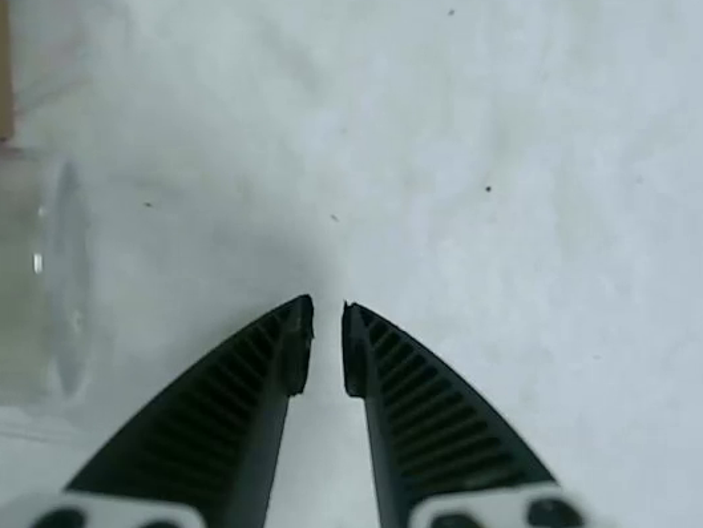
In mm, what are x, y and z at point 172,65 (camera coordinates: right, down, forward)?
(-36, -40, 120)

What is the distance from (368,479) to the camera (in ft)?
0.47

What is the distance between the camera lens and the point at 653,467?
15.6cm

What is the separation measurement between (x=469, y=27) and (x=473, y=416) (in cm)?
8.2

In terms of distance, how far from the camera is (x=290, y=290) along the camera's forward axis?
0.13 meters

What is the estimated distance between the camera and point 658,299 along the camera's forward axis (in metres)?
0.15

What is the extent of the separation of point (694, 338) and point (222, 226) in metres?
0.12

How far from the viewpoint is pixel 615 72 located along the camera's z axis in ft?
0.44

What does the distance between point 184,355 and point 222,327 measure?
1.0cm

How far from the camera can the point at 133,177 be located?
0.12 meters

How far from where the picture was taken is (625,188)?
0.14m

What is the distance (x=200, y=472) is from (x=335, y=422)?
0.06 meters

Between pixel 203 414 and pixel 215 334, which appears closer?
pixel 203 414

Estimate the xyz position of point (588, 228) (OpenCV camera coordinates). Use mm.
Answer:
(56, -8, 141)

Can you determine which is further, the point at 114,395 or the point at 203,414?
the point at 114,395

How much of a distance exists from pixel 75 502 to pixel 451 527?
4.7 centimetres

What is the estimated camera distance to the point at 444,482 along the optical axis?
84 mm

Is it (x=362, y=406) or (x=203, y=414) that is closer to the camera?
(x=203, y=414)

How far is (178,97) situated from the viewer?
12.2cm

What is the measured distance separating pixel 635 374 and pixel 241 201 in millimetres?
106

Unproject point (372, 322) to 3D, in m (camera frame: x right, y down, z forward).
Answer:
(0.004, 0.012, 0.122)
